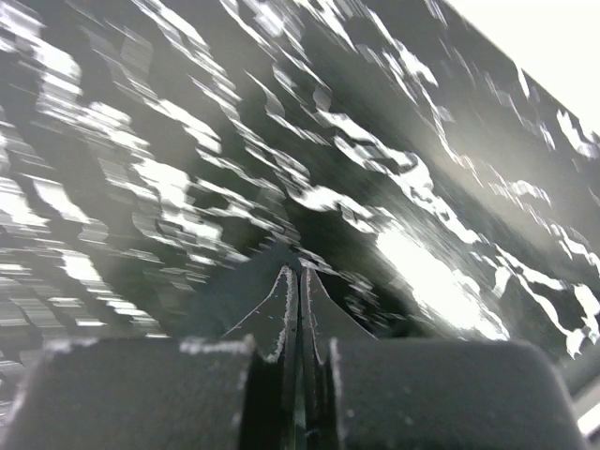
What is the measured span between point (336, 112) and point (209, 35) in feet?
0.425

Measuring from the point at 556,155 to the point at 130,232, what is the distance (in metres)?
0.367

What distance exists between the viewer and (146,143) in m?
0.333

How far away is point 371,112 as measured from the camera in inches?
11.71

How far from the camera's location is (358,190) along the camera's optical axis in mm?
305

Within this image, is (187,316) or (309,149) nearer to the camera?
(309,149)

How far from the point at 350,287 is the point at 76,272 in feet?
0.874

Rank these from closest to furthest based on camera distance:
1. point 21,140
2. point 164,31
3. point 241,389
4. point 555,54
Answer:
point 241,389
point 555,54
point 164,31
point 21,140

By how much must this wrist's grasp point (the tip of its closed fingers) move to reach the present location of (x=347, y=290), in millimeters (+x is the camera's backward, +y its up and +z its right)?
(-165, -33, 39)

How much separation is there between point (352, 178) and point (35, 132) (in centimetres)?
30.7

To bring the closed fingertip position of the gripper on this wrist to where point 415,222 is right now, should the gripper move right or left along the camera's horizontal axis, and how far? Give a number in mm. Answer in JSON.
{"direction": "right", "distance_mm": 93}

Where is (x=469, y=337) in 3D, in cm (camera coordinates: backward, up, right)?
(-30.1, -8.9, 13.7)

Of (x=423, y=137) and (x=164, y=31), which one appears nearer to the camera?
(x=423, y=137)

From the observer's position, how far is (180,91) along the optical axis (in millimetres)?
323

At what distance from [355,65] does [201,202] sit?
0.578 ft

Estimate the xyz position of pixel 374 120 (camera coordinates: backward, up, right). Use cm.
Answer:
(-29.8, 8.8, 5.7)

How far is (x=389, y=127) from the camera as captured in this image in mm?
296

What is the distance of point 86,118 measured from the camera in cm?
34.0

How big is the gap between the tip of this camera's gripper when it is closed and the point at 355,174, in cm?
17.4

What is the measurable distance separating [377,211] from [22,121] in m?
0.348

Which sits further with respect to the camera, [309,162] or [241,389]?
[309,162]

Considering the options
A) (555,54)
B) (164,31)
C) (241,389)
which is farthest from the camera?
(164,31)

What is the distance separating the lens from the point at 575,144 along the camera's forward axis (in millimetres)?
275

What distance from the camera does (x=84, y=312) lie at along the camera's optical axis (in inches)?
14.16

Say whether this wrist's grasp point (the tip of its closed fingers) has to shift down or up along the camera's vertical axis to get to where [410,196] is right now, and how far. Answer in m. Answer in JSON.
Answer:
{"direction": "up", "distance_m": 0.046}

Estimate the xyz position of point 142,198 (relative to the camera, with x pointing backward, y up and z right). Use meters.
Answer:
(-0.338, 0.028, -0.149)

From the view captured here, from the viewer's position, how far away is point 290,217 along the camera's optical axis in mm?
317
